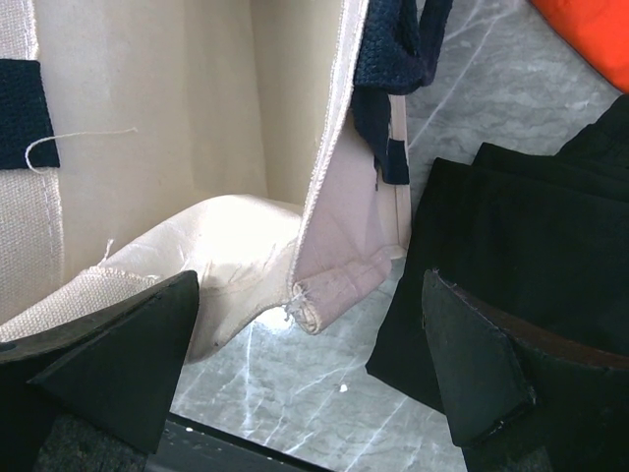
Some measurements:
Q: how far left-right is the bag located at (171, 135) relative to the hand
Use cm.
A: left: 7 cm
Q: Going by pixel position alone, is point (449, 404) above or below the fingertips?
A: below
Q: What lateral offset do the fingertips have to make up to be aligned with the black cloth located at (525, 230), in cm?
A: right: 16 cm
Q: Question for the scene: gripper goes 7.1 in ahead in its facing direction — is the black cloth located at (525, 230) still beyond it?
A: no
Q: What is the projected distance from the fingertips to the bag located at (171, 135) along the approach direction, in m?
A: 0.08 m
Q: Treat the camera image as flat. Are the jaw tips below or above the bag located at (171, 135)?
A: below
